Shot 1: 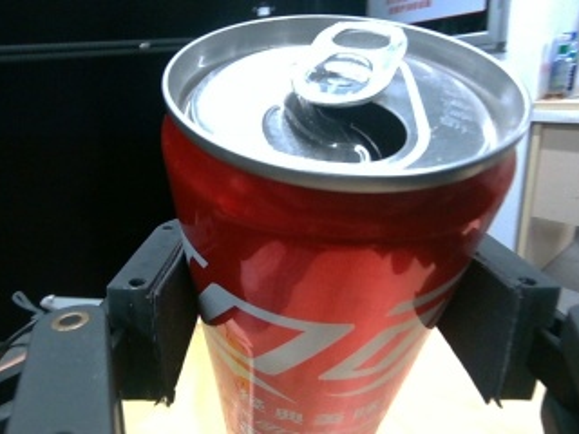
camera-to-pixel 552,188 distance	1.409 m
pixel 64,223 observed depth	0.844 m
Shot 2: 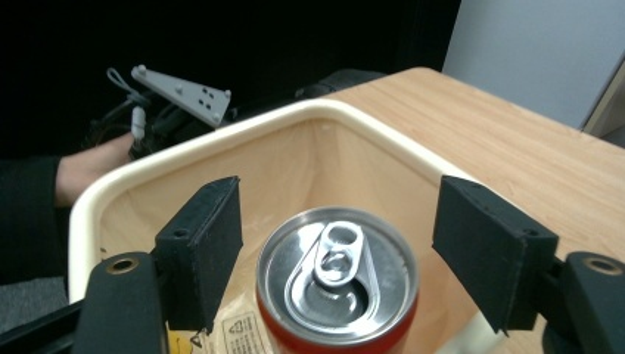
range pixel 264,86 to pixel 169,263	1.192 m
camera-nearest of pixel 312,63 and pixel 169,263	pixel 169,263
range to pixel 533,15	1.310 m
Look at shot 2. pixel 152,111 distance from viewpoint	0.268 m
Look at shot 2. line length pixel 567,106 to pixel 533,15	0.403 m
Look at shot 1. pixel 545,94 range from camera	1.423 m
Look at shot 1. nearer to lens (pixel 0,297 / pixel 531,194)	pixel 0,297
